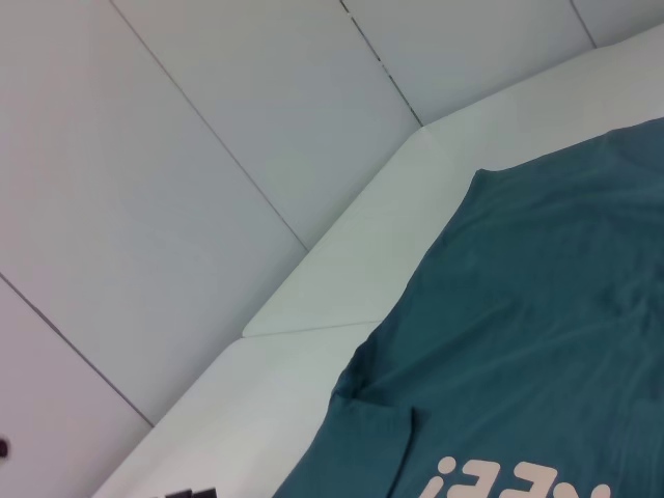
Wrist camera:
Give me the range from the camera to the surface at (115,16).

Around 95.0 centimeters.

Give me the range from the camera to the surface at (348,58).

Around 120.6 centimeters.

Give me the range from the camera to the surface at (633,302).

Around 46.3 centimeters.

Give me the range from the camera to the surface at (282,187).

Around 110.9 centimeters.

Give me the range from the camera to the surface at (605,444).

Around 38.0 centimeters.

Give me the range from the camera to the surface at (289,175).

Around 111.9 centimeters.

